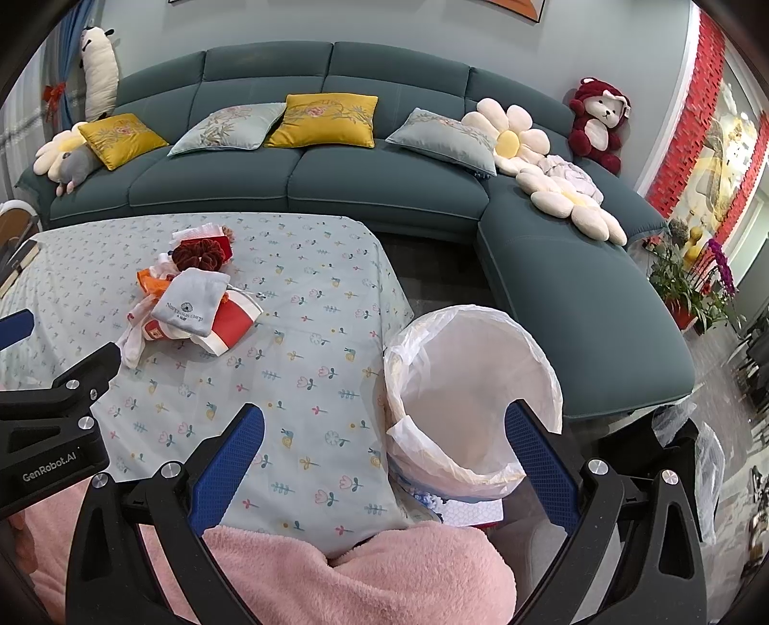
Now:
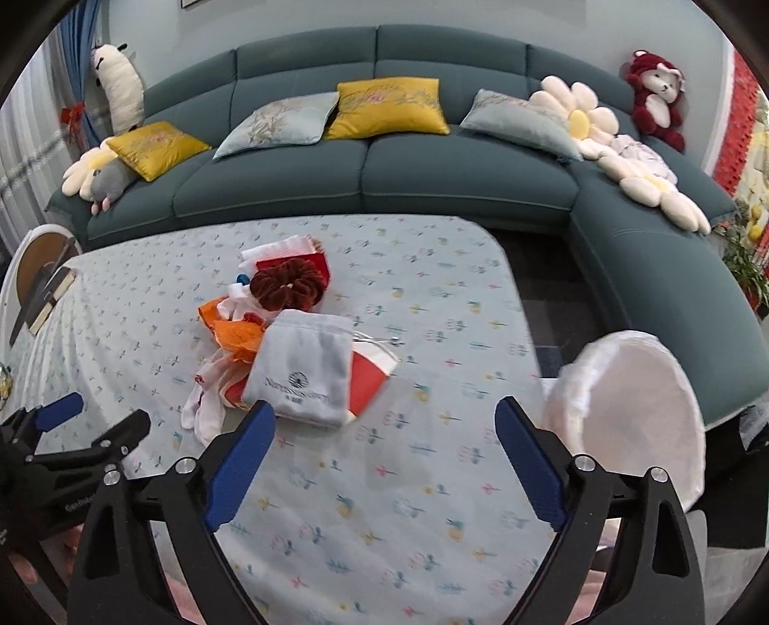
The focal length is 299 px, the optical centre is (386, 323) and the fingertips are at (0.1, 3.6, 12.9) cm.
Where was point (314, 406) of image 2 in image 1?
[192, 322]
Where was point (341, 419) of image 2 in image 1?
[207, 332]
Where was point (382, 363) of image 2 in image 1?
[250, 311]
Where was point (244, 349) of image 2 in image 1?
[160, 289]
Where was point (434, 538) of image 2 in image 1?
[270, 443]
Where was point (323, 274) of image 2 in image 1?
[224, 251]
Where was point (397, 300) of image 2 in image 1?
[277, 274]
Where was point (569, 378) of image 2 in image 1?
[398, 334]
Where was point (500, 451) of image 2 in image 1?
[330, 383]
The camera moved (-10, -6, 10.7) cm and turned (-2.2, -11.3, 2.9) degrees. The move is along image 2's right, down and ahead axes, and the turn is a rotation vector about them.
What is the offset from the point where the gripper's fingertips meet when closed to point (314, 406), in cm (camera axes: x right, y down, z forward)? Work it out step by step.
Match in image 1: (192, 322)
Lens distortion: large, but it mostly cancels out here
Without the rotation = (192, 322) rotated by (2.2, 11.3, -2.9) degrees = (267, 319)
Disparity in y = 319 - 406 = -87 px
Pixels from centre = 319 - 323 = -4 px
Depth = (focal length * move down - pixels from centre * move ahead) / disparity = (299 * (-6) - (-4) * 10.7) / (-87) = (-1794 - (-42.8)) / (-87) = -1751.2 / (-87) = 20.1 cm
Right of the camera ~ -5.1 cm
Down from the camera ~ 5.9 cm
Offset = (right, down, depth) - fingertips = (-5.1, 5.9, 20.1) - (0.1, 3.6, 12.9) = (-5.2, 2.3, 7.2) cm
Between the fingers? no
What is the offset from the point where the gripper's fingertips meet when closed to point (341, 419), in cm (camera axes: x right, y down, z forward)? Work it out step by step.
Match in image 1: (207, 332)
Lens distortion: large, but it mostly cancels out here
Without the rotation = (207, 332) rotated by (2.2, 11.3, -2.9) degrees = (280, 327)
Disparity in y = 327 - 419 = -92 px
Pixels from centre = 327 - 323 = 4 px
Depth = (focal length * move down - pixels from centre * move ahead) / disparity = (299 * (-6) - 4 * 10.7) / (-92) = (-1794 - 42.8) / (-92) = -1836.8 / (-92) = 20.0 cm
Right of the camera ~ -3.2 cm
Down from the camera ~ 6.7 cm
Offset = (right, down, depth) - fingertips = (-3.2, 6.7, 20.0) - (0.1, 3.6, 12.9) = (-3.3, 3.1, 7.1) cm
Between the fingers? no
